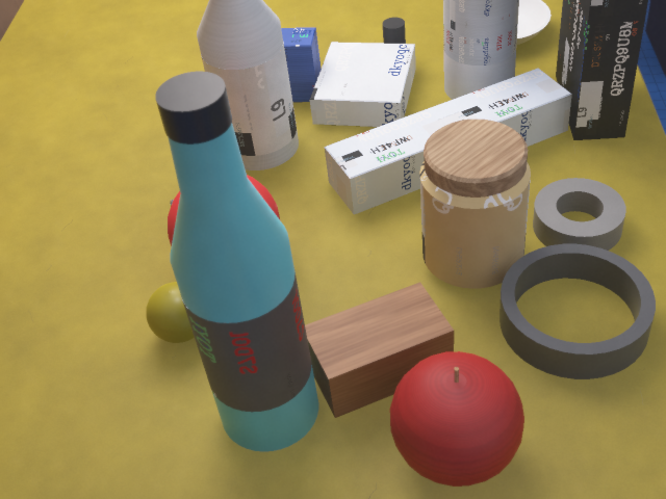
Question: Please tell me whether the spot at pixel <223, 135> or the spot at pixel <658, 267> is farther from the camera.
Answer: spot at pixel <658, 267>

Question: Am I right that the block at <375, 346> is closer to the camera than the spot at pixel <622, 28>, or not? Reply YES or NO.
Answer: YES

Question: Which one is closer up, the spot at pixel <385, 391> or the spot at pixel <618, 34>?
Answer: spot at pixel <385, 391>

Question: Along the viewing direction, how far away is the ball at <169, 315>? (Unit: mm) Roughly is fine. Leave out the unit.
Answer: 546

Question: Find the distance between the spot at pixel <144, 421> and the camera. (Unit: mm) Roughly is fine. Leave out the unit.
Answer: 530

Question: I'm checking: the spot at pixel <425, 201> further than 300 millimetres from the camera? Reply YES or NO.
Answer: YES

